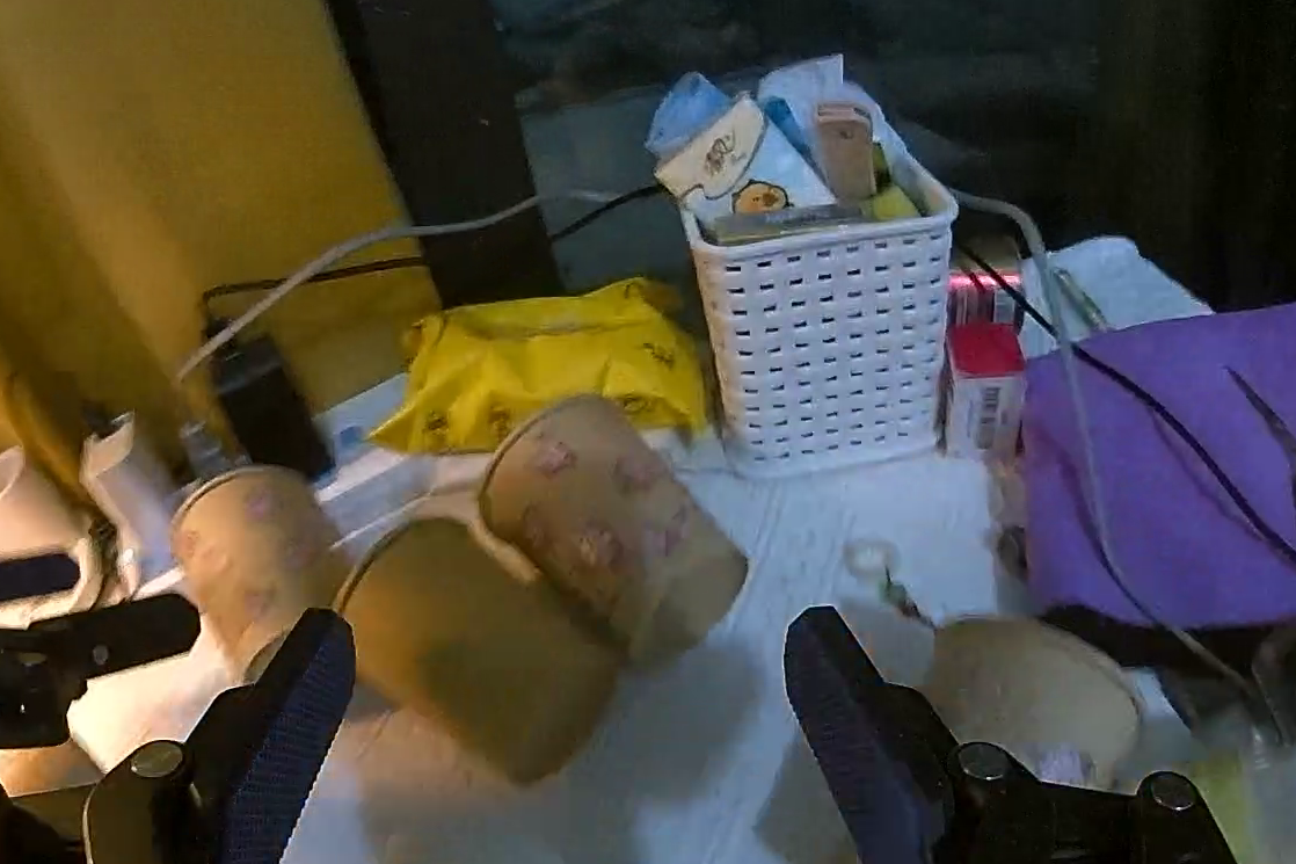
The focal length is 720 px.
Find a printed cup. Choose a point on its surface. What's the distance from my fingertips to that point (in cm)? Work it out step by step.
Where the fingertips would meet: at (575, 621), depth ≈ 12.9 cm
Printed cup: at (614, 525), depth ≈ 23.3 cm
Ahead = object depth - fingertip depth = 23.3 - 12.9 = 10.4 cm
Right of the fingertips ≈ 1.4 cm
Down from the fingertips ≈ -0.3 cm
Straight-line distance = √(ahead² + right² + down²) = √(10.4² + 1.4² + (-0.3)²) = 10.5 cm
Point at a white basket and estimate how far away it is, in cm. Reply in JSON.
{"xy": [823, 340], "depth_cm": 25.8}
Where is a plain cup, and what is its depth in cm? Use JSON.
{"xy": [475, 653], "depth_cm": 21.4}
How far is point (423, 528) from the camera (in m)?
0.246
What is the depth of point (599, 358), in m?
0.294
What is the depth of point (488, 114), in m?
0.335
